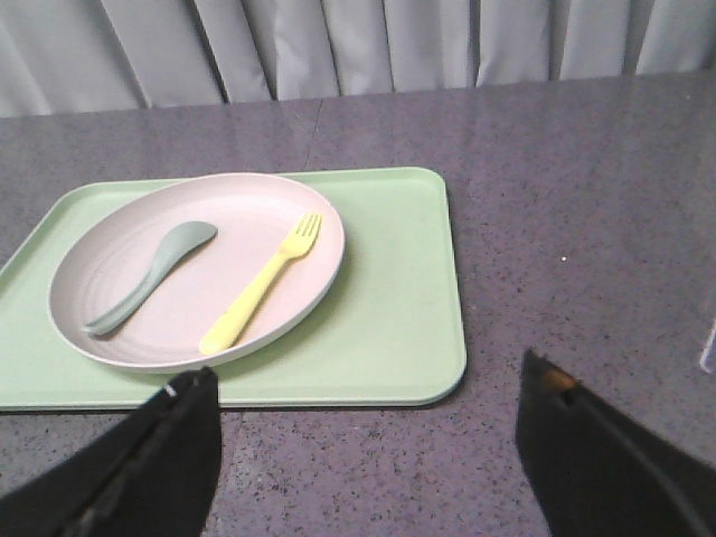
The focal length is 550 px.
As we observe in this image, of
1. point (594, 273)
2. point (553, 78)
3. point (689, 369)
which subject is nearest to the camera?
point (689, 369)

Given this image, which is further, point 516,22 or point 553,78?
point 553,78

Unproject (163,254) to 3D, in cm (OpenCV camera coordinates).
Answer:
(-15.5, -0.1, 45.0)

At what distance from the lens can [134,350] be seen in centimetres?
39.1

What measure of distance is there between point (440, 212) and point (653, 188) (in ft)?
0.608

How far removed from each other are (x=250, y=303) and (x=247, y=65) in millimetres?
396

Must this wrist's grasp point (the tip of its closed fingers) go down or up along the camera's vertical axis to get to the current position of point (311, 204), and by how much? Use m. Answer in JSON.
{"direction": "up", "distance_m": 0.076}

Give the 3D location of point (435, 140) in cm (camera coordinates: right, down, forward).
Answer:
(8.6, -12.2, 58.4)

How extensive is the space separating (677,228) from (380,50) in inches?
15.53

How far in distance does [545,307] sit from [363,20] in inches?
16.60

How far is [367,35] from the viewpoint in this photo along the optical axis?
2.155ft

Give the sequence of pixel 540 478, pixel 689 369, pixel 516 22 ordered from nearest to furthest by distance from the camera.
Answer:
pixel 540 478 → pixel 689 369 → pixel 516 22

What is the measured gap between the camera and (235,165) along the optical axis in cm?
58.4

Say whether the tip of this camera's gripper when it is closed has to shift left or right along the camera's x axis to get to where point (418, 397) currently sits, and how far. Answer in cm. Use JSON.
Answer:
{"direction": "right", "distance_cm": 3.5}

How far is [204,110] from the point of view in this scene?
0.699 m

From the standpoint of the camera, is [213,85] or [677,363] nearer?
[677,363]

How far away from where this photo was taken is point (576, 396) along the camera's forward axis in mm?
94

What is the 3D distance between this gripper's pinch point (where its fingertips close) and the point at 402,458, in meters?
0.217

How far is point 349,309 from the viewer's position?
0.402m

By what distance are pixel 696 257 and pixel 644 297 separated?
0.063 meters

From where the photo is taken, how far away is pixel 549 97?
24.87 inches

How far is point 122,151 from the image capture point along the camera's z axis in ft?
2.073

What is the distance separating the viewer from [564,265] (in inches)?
16.54

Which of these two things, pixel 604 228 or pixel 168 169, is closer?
pixel 604 228

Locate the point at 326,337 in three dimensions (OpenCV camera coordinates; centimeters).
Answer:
(-2.0, 5.7, 38.4)

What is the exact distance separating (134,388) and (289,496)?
0.437 feet

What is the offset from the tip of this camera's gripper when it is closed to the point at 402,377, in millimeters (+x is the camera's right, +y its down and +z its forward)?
(28, 46, 236)
